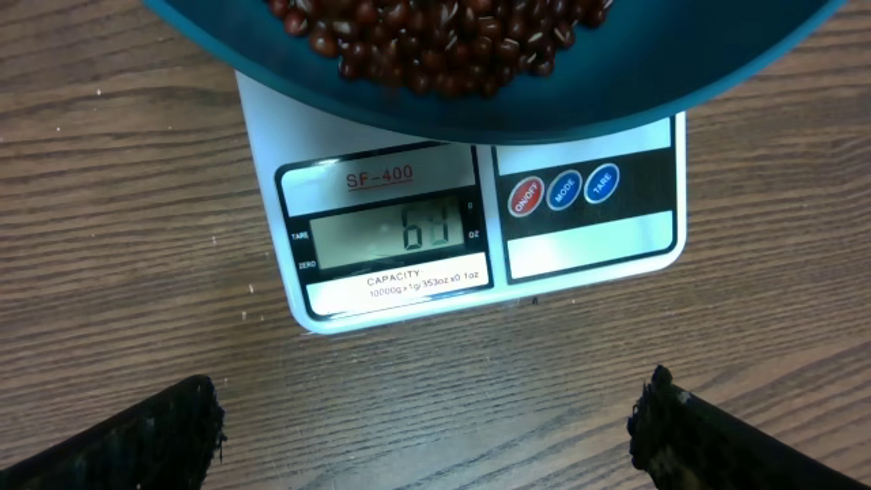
Q: The blue bowl located at (675, 49) left of the gripper? (yes/no)
A: no
Q: In the gripper's frame, what is the left/right and up/down move toward the scale located at (425, 226) in inches?
A: 0.1 inches to the left and 0.4 inches up
Q: Along the gripper frame's vertical axis, how far is the blue bowl located at (675, 49) from where the gripper points in inches?
A: 2.7 inches up
Q: What distance is the scale located at (425, 226) from the camera at in inches?
A: about 6.2 inches
